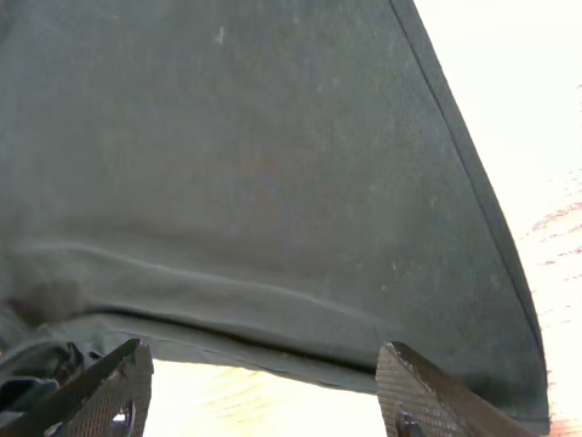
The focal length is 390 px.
Q1. Ignoring left-right and up-down, how far ahead of the fingers along the gripper's pointing direction is the black cloth at 216,198? A rough figure will do.
A1. 20 centimeters from the fingertips.

Q2. Based on this wrist cam shot, is the black cloth at 216,198 left of where the TCP is now?
A2. Yes.

